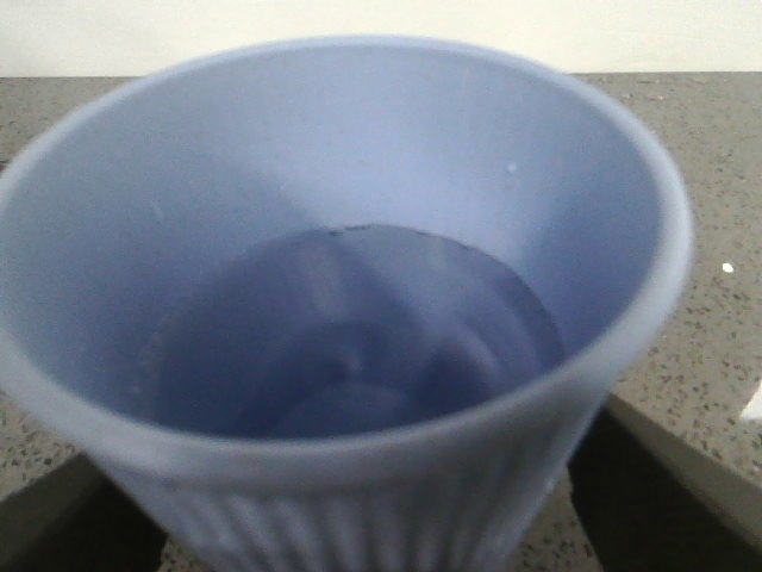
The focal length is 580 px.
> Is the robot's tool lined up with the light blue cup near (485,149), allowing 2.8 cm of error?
No
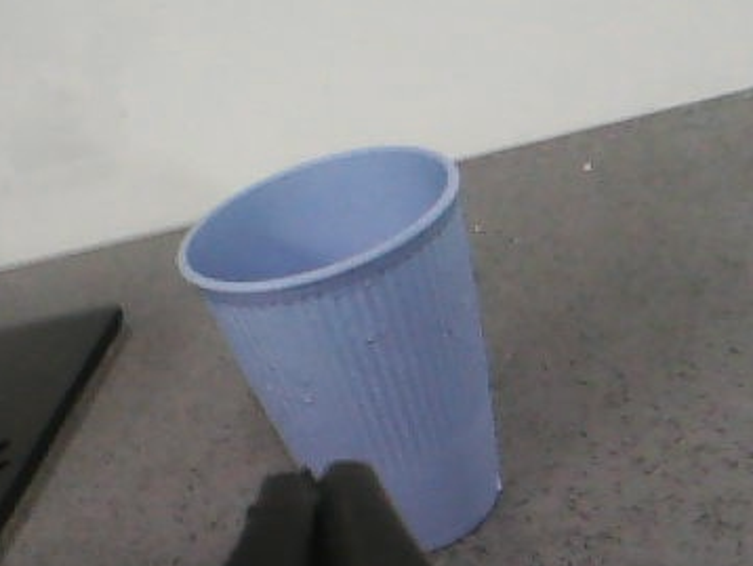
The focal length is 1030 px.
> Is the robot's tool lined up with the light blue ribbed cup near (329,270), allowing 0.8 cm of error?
No
